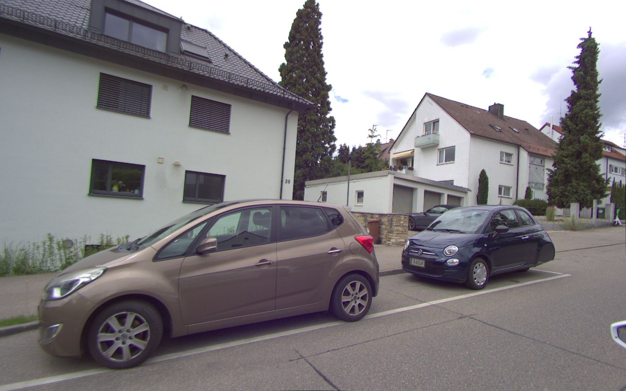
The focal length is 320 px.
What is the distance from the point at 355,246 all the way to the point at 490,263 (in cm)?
338

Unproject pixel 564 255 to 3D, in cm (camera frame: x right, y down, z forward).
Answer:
(719, 161, 926)

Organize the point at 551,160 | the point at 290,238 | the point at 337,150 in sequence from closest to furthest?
the point at 290,238
the point at 551,160
the point at 337,150

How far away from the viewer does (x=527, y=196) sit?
2721 cm

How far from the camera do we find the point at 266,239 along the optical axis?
147 inches

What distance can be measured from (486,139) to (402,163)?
286 inches

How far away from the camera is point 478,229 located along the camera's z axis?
6.16 metres

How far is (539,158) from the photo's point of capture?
2837cm

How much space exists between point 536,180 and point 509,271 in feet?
84.2

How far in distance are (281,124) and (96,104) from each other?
680 cm

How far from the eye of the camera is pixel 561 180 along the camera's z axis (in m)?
22.8

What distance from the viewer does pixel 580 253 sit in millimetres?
9825

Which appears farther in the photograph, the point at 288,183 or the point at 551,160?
the point at 551,160

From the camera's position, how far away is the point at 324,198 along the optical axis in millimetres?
19454

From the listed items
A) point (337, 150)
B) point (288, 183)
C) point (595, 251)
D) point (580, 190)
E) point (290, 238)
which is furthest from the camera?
point (337, 150)

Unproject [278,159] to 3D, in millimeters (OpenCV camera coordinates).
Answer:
(-1609, -1643, 14180)

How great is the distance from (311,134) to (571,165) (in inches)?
919

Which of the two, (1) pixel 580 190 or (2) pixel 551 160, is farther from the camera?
(2) pixel 551 160

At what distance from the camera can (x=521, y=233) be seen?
6.63m

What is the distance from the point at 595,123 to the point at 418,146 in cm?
1269

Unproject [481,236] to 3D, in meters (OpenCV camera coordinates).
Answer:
(3.14, 0.70, 6.06)

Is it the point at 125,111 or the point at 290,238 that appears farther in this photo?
the point at 125,111

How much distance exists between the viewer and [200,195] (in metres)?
12.5
